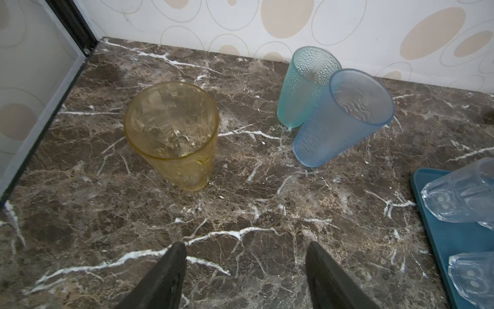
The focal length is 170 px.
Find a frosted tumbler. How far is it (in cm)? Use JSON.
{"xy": [354, 108], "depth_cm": 24.6}
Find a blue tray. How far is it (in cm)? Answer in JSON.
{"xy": [450, 234], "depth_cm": 29.4}
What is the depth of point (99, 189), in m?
0.255
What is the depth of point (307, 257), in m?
0.095
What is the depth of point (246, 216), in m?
0.268
